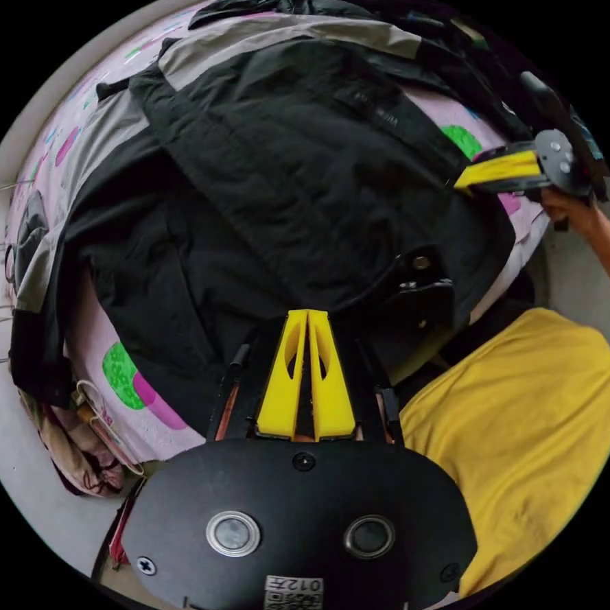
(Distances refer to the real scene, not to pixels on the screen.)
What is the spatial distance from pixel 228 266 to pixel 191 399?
0.628 feet

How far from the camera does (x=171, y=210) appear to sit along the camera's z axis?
19.1cm

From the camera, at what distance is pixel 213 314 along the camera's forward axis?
21.1cm

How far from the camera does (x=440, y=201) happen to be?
18.8cm

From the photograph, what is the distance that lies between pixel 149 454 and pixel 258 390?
0.504 meters

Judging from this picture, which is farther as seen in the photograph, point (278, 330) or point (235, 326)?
point (235, 326)

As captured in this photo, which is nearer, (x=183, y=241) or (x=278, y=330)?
(x=278, y=330)

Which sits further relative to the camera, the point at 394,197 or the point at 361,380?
the point at 394,197

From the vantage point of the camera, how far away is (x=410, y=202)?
191 mm

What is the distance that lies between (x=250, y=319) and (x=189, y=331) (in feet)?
0.269

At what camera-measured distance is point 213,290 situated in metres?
0.205

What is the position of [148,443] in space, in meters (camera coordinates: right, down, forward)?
(-0.330, 0.288, 0.254)

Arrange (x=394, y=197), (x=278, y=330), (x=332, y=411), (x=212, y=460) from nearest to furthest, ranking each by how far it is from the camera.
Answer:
1. (x=212, y=460)
2. (x=332, y=411)
3. (x=278, y=330)
4. (x=394, y=197)

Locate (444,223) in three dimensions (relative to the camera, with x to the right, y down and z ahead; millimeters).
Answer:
(174, -104, 194)

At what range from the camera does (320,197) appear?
0.178m

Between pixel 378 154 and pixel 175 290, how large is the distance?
0.282m

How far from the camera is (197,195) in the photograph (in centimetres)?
19.1

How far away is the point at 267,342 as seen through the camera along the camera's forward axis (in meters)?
0.094

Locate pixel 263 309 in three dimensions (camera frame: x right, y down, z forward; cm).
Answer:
(-4.7, 0.4, 21.2)

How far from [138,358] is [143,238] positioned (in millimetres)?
173

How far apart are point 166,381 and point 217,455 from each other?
256mm

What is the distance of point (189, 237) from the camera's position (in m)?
0.200

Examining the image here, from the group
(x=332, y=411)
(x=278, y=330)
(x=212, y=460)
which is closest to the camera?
(x=212, y=460)
